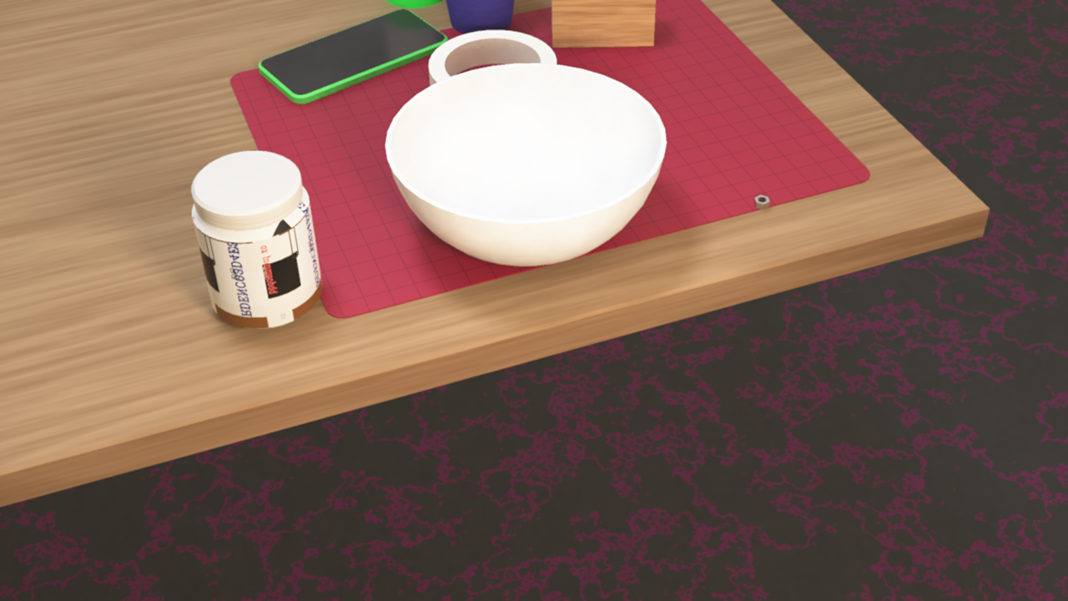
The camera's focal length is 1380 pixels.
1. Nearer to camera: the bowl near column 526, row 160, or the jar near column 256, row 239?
the jar
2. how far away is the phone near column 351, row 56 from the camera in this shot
44.3 inches
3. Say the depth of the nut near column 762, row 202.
38.3 inches
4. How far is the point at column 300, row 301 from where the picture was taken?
34.7 inches
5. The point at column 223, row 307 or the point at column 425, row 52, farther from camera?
the point at column 425, row 52
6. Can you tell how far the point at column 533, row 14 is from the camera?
46.8 inches
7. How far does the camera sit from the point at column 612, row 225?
34.7 inches
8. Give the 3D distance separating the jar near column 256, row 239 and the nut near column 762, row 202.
14.1 inches
